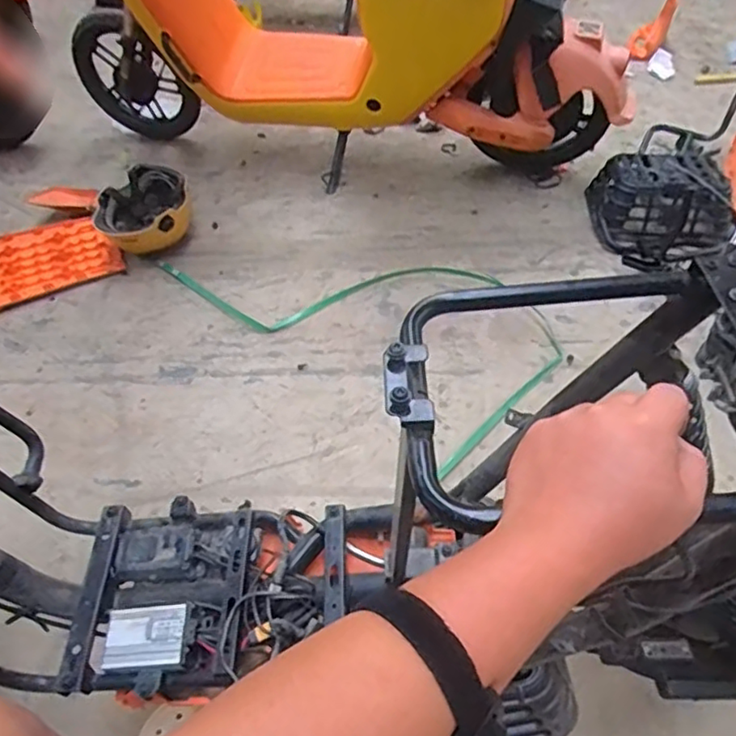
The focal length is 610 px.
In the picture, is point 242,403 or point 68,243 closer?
point 242,403

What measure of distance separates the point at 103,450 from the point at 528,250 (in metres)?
1.098

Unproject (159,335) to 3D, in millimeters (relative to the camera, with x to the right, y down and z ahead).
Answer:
(-466, -72, 1351)

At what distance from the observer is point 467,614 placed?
10.95 inches

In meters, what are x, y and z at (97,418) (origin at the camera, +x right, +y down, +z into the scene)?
(-0.543, 0.102, 1.196)

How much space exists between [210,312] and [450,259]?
0.609 meters

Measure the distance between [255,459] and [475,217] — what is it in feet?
3.031

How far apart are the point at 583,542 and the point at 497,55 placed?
142.0cm

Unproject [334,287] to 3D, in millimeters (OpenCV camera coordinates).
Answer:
(-83, -191, 1482)

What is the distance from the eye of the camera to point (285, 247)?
5.208 feet

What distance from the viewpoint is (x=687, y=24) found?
240.1 cm

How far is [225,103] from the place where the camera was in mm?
1742

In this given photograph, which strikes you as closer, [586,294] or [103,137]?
[586,294]

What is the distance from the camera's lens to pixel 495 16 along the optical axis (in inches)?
54.73

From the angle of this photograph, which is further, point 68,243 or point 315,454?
point 68,243

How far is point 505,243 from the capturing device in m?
1.595

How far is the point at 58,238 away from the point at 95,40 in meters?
0.630

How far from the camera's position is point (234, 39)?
1.693m

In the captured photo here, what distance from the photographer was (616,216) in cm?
156.0

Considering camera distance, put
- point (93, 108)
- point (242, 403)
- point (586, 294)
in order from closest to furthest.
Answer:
point (586, 294)
point (242, 403)
point (93, 108)

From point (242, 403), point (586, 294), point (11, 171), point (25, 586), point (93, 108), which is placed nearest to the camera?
point (586, 294)

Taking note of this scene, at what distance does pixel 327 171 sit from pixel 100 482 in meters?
1.126

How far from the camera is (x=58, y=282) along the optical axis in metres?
1.457
